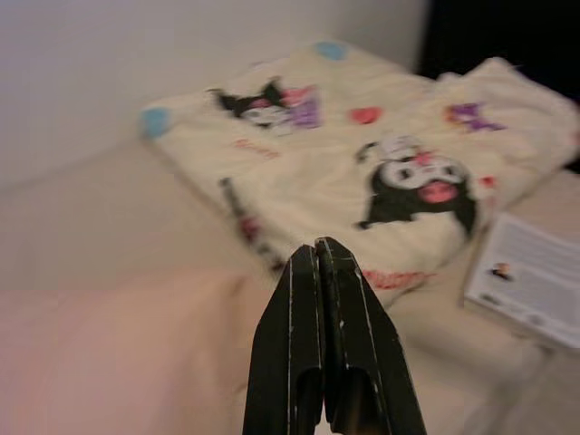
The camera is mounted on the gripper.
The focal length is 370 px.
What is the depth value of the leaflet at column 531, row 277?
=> 54.3 cm.
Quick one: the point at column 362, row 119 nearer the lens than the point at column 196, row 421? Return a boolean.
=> False
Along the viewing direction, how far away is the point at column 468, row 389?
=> Close to 44.0 cm.
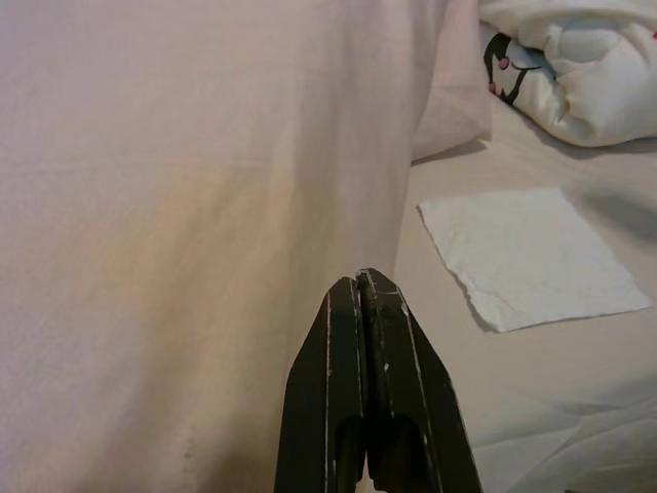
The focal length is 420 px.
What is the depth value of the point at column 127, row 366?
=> 10.8 cm.
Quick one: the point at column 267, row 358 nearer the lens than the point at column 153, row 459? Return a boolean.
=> False
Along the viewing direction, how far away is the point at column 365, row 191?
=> Close to 19.2 cm.
